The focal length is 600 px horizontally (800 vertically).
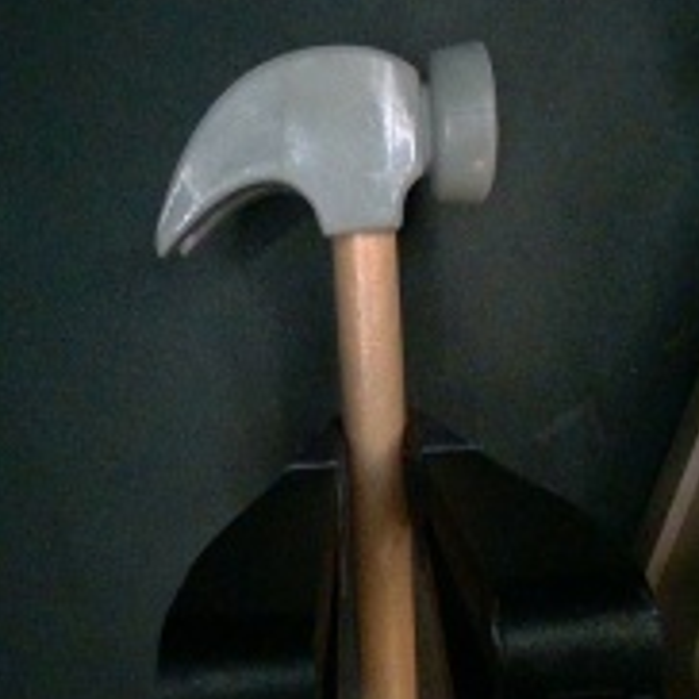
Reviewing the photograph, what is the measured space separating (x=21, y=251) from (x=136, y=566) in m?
0.08

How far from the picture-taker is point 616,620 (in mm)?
71

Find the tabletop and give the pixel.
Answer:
(24, 82)

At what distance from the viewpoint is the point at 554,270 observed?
17.3 centimetres

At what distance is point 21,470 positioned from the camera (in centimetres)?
18.6

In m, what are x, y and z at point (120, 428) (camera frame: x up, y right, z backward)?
(-0.018, -0.069, -0.183)

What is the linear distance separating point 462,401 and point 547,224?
45 mm

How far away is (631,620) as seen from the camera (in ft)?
0.23

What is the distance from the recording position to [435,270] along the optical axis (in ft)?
0.57

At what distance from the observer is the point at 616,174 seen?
0.17 metres

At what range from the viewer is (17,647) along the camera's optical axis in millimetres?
192

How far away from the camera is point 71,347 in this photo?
18.2 centimetres

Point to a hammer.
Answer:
[339,167]

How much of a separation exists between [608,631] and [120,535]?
154 mm

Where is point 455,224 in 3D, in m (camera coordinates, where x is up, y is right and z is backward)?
(0.027, 0.030, -0.172)
